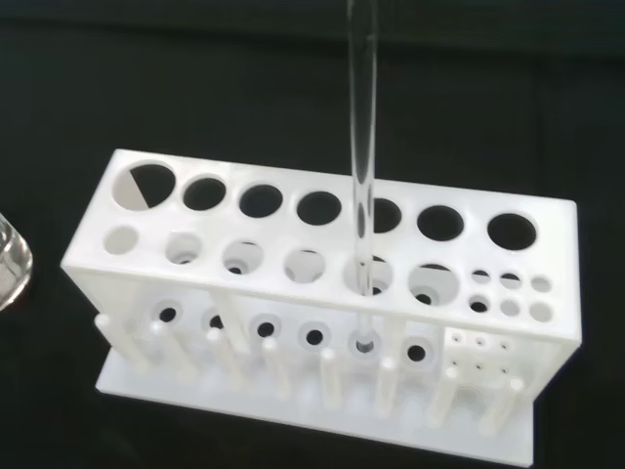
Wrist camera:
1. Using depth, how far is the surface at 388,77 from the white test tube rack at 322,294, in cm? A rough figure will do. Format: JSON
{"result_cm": 25}
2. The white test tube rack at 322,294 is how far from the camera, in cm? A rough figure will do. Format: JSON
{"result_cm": 26}
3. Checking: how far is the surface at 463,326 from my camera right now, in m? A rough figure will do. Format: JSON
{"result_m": 0.25}
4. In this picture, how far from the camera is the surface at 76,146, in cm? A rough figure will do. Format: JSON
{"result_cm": 43}
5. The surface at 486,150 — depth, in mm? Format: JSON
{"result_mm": 408}
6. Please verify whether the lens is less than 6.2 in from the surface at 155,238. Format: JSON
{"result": false}
